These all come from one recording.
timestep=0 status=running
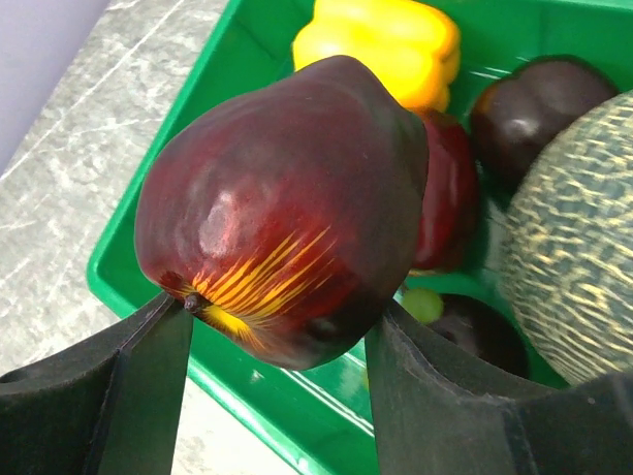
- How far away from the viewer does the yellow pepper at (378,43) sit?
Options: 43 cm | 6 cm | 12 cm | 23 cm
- 23 cm
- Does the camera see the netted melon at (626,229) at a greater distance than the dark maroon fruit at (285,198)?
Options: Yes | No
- Yes
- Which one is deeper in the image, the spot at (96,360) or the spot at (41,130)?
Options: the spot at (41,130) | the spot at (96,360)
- the spot at (41,130)
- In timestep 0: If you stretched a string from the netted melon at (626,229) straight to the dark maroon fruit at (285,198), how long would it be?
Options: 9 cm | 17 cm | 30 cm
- 9 cm
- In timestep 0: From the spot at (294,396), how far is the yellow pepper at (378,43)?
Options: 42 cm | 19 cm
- 19 cm
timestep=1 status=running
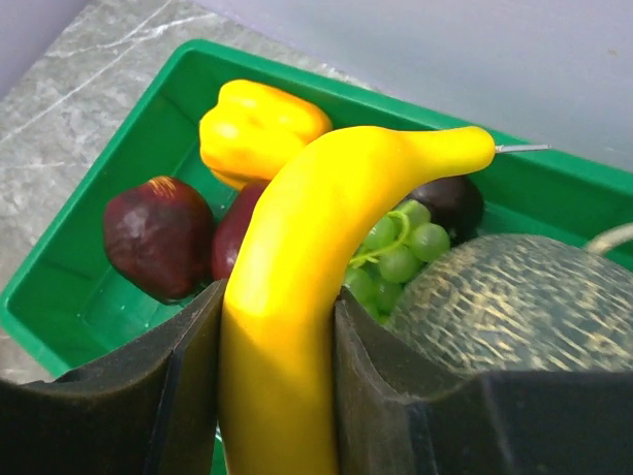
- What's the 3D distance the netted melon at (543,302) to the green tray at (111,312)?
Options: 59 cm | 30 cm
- 30 cm
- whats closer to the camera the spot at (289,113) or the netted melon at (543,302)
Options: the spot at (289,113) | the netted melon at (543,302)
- the netted melon at (543,302)
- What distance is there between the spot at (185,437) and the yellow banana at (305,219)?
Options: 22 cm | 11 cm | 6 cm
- 6 cm
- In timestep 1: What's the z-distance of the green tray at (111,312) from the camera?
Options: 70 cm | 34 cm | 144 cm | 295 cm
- 34 cm
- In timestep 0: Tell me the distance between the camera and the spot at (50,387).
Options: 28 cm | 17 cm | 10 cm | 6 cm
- 6 cm
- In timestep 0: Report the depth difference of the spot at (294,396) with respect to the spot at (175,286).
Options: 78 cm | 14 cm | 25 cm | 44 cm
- 14 cm
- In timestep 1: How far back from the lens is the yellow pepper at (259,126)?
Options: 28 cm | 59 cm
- 28 cm
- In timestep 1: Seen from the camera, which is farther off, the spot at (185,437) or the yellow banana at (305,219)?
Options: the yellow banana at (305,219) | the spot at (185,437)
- the yellow banana at (305,219)
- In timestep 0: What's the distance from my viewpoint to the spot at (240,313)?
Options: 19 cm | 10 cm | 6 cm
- 10 cm
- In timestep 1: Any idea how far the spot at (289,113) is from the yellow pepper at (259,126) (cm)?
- 2 cm
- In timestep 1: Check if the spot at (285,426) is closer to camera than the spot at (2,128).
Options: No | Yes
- Yes
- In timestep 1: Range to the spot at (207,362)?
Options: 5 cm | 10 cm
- 10 cm
